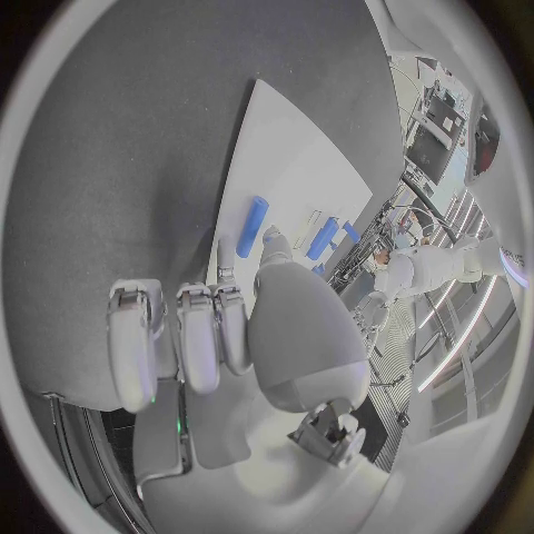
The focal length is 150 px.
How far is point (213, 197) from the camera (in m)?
0.107
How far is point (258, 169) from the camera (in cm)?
10.7
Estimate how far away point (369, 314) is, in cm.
35.4
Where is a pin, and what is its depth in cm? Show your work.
Location: (253, 226)
Opposite edges: (241, 257), (262, 199)
Apparent size = √((262 − 241)² + (257 − 199)²) = 62 px
Real size ≈ 5.0 cm
Distance from the camera = focal length × real size / apparent size = 150 × 5.0 / 62 = 12.1 cm
